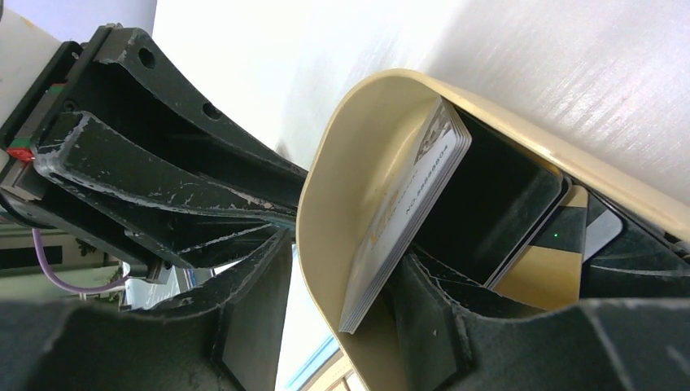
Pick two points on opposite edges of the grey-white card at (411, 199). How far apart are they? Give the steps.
Actual size ≈ 8.8 cm
Opposite edges: (341, 331), (457, 114)
Apparent size = √((457 − 341)² + (331 − 114)²) = 246 px
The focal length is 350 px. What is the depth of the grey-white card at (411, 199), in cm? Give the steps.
Depth = focal length × actual size / apparent size = 350 × 8.8 / 246 = 12.5 cm
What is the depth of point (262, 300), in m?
0.10
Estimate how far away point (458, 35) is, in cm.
14.5
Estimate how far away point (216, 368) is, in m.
0.06
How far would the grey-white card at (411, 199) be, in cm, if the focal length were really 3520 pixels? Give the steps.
Depth = focal length × actual size / apparent size = 3520 × 8.8 / 246 = 125.9 cm
